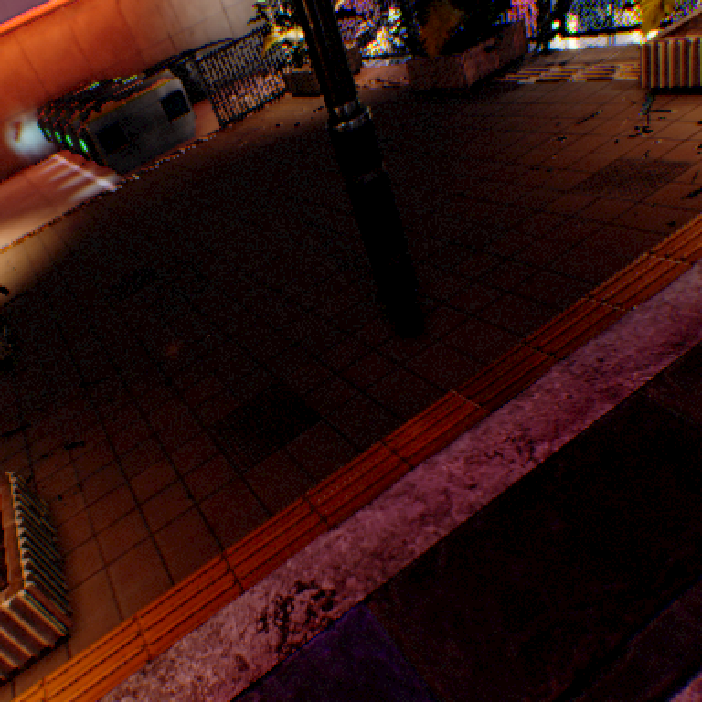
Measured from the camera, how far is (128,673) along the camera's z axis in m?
2.40

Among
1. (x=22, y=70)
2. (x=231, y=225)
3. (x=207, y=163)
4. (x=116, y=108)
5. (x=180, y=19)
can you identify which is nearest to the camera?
(x=231, y=225)

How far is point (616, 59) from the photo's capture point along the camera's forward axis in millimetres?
6725

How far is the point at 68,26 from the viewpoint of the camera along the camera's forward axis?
1602cm

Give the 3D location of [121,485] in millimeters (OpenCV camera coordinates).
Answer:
(-1460, 855, 3500)

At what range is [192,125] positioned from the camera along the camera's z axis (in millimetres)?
11304

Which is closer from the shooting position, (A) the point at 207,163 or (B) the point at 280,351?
(B) the point at 280,351

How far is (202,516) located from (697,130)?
4.59m

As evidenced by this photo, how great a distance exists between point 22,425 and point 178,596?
8.80 feet

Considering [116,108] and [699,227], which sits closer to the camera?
[699,227]

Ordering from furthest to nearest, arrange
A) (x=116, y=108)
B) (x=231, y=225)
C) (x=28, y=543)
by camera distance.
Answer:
(x=116, y=108) > (x=231, y=225) > (x=28, y=543)

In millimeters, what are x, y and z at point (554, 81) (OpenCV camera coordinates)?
(2129, -2874, 6828)

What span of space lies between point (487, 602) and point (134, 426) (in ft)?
8.85

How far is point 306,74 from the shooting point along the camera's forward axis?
1005 centimetres

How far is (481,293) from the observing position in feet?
13.1

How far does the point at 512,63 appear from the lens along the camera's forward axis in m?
7.76

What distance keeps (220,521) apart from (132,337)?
2.73 meters

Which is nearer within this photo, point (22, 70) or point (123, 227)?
point (123, 227)

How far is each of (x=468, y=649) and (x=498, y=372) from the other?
5.06 feet

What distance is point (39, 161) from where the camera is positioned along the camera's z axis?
16615 millimetres

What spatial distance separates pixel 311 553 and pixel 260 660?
516mm

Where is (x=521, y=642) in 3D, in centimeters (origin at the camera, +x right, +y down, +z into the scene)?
(62, 108, 220)

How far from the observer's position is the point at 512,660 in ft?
7.10
